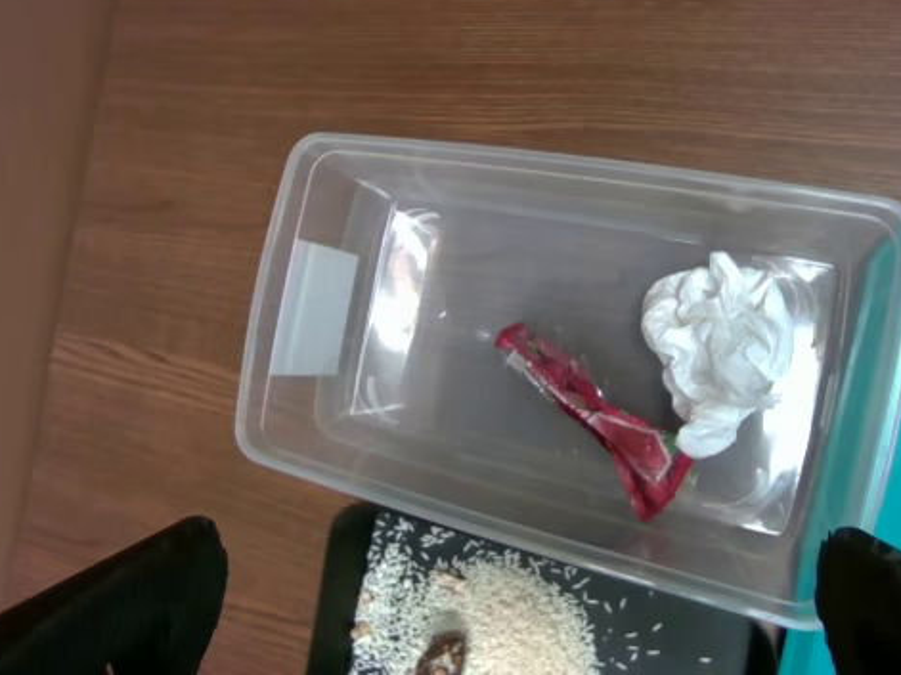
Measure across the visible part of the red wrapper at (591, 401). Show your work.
Physical size ≈ 12.1 cm
Edges: (537, 337), (673, 497)
Size in the image = √((673 − 537)² + (497 − 337)²) = 210 px
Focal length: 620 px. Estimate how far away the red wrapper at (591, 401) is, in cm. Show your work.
Depth = focal length × physical size / size in the image = 620 × 12.1 / 210 = 35.7 cm
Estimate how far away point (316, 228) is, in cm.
37.1
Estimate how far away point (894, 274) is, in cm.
25.9
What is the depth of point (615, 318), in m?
0.389
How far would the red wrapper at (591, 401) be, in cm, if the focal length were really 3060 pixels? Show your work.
Depth = focal length × physical size / size in the image = 3060 × 12.1 / 210 = 176.3 cm
